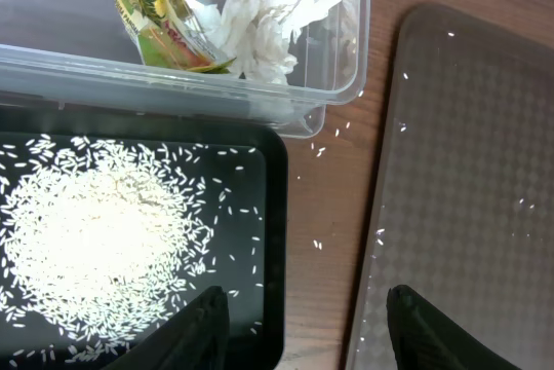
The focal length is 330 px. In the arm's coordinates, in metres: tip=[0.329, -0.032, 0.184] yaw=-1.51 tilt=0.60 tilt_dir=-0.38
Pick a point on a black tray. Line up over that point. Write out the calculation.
Black tray: at (7, 126)
Going straight down, the gripper lands at: (238, 243)
Offset right in the picture: about -0.164 m
Offset up in the picture: about 0.083 m
Picture right, in the arm's axes = (cos(yaw), sin(yaw)) = (cos(-1.51), sin(-1.51)) = (0.061, -0.998)
Picture up, in the arm's axes = (-sin(yaw), cos(yaw)) = (0.998, 0.061)
Move = offset right * picture right + offset up * picture up = -0.164 * (0.061, -0.998) + 0.083 * (0.998, 0.061) = (0.073, 0.169) m
Goal = tip + move = (0.329, -0.032) + (0.073, 0.169) = (0.402, 0.137) m
Distance to move = sqrt(0.073^2 + 0.169^2) = 0.184 m
Lined up already (within 0.02 m)? 0.184 >= 0.02, so no
